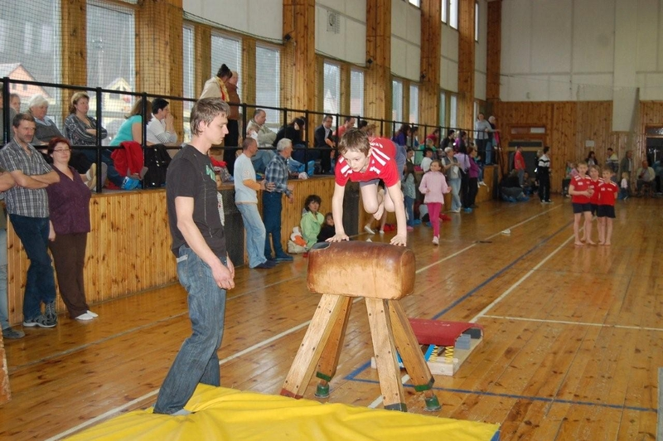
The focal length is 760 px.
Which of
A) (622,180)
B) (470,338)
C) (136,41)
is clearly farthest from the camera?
(622,180)

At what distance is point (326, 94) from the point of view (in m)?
18.1

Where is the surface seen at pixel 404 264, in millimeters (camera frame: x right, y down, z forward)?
(472, 280, 4883)

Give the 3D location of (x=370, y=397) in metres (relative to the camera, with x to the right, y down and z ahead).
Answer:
(0.28, 1.29, 5.54)

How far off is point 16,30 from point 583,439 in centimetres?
788

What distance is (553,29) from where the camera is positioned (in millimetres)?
30828

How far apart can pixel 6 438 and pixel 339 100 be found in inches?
592

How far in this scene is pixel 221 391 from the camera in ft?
15.9

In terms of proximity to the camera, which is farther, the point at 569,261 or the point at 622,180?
the point at 622,180

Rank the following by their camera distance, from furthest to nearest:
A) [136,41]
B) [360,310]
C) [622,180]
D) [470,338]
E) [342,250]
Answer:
[622,180]
[136,41]
[360,310]
[470,338]
[342,250]

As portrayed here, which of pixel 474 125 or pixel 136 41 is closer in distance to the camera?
pixel 136 41

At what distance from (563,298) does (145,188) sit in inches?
210

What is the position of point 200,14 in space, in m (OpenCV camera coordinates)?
(-2.21, -3.47, 12.78)

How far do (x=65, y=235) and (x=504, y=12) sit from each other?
27.6 m

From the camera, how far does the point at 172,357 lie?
645cm

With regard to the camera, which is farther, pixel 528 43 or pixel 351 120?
pixel 528 43

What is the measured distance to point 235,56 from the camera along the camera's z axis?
14.3 m

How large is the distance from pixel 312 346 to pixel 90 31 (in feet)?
23.4

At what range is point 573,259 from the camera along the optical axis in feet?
41.3

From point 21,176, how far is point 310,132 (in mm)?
9521

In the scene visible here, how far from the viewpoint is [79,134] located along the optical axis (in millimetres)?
8680

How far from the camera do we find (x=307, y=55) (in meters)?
15.8

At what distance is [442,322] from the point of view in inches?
260
